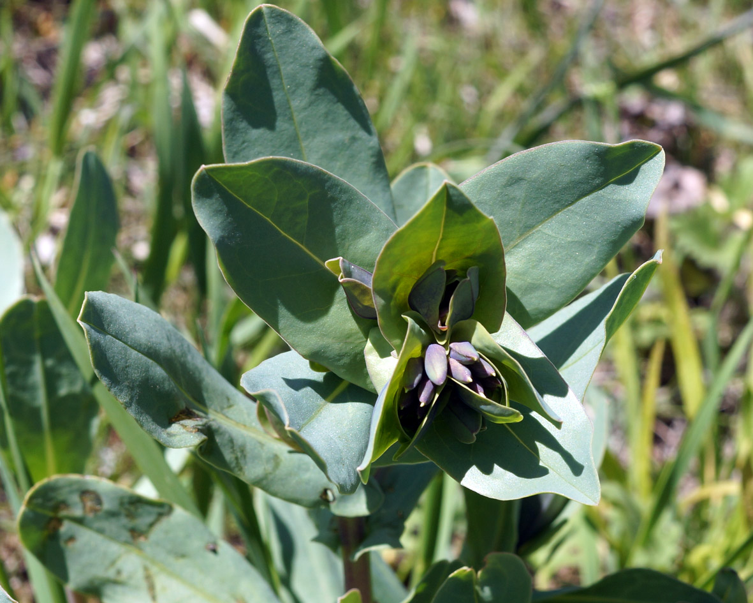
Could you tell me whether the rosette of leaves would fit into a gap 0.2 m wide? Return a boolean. True
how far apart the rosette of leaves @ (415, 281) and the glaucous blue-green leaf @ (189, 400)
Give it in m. 0.062 m.
